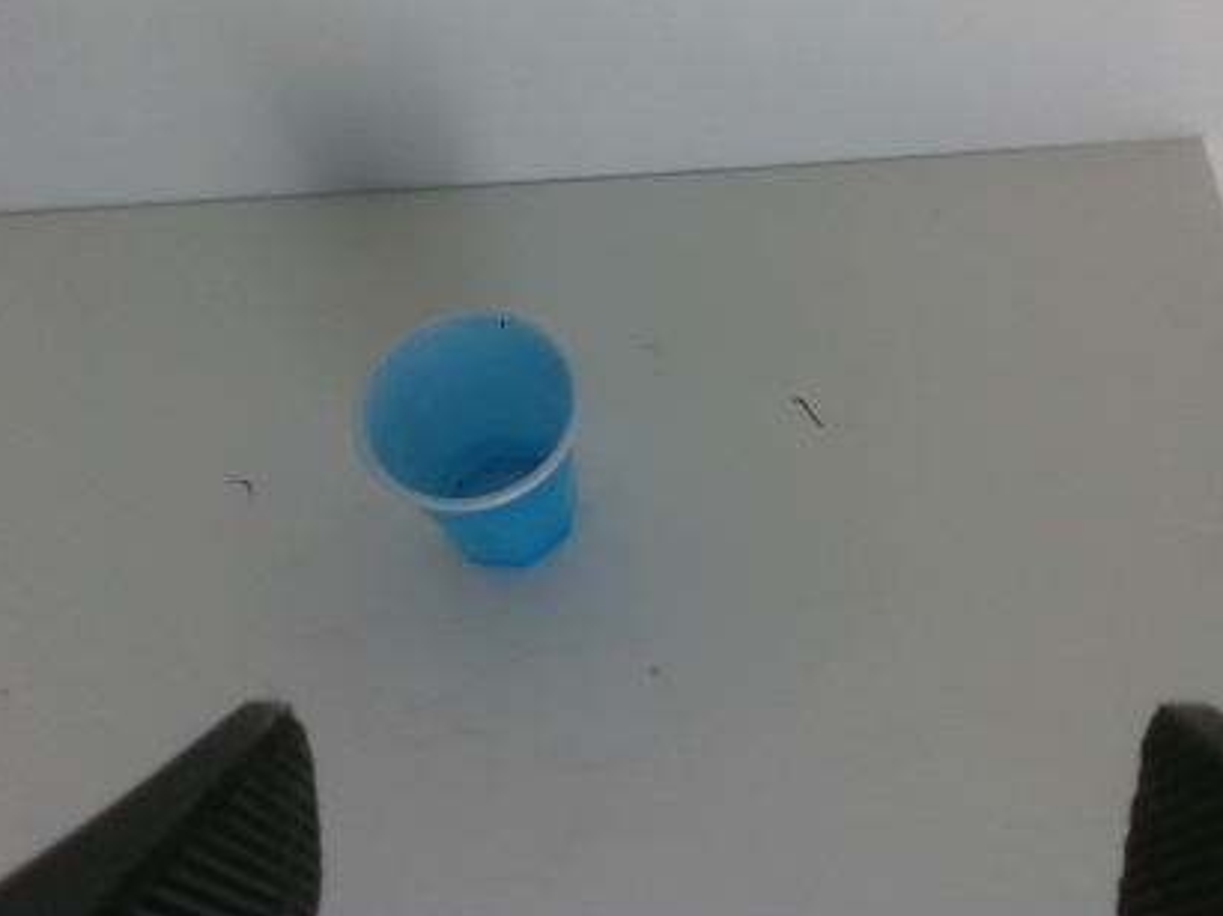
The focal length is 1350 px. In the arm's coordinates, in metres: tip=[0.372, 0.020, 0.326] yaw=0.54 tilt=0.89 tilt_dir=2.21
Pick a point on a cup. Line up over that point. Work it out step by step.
Cup: at (463, 416)
Going straight down, the gripper lands: below the picture
Offset right in the picture ~ -0.106 m
Offset up in the picture ~ 0.205 m
Picture right, in the arm's axes = (cos(yaw), sin(yaw)) = (cos(0.54), sin(0.54)) = (0.858, 0.514)
Picture up, in the arm's axes = (-sin(yaw), cos(yaw)) = (-0.514, 0.858)
Move = offset right * picture right + offset up * picture up = -0.106 * (0.858, 0.514) + 0.205 * (-0.514, 0.858) = (-0.196, 0.121) m
Goal = tip + move = (0.372, 0.020) + (-0.196, 0.121) = (0.176, 0.141) m
Distance to move = sqrt((-0.196)**2 + 0.121**2) = 0.230 m
Lined up before the move (within 0.02 m)? 0.230 >= 0.02, so no
